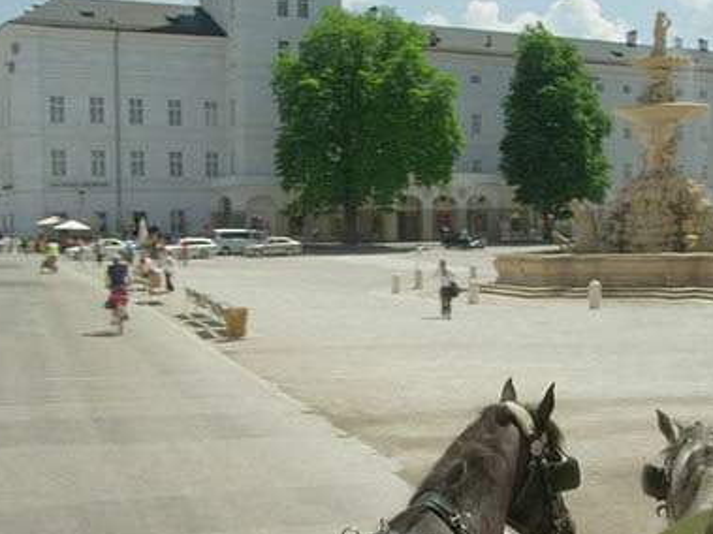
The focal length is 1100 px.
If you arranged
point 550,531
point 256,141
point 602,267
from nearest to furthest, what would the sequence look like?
point 550,531
point 602,267
point 256,141

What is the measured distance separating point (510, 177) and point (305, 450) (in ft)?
224

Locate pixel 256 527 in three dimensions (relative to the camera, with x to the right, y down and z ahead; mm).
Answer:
(-768, 2013, 8499)

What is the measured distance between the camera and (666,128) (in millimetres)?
34330

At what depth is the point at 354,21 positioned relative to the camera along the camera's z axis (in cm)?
7233

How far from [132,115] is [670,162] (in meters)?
51.6

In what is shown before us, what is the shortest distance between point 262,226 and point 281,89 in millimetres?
10864

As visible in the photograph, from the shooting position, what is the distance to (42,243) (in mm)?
68286

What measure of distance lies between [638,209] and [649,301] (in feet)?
18.2

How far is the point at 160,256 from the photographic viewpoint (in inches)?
1769

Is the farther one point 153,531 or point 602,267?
point 602,267

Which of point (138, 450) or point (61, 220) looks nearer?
point (138, 450)

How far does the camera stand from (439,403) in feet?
46.3

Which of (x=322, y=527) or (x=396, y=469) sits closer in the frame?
(x=322, y=527)

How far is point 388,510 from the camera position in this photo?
29.3 feet

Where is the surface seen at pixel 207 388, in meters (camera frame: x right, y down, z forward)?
(-2.16, 1.77, 16.08)

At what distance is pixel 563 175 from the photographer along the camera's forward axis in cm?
7651

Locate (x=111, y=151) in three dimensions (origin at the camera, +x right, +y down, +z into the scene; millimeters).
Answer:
(-17034, -8070, 77843)

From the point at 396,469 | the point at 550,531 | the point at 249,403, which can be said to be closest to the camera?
the point at 550,531

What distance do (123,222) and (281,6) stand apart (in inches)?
746

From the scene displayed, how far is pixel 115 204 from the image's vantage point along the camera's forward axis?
77.9 meters

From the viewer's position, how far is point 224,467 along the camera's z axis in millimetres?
10675

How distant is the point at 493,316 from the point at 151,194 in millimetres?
55749
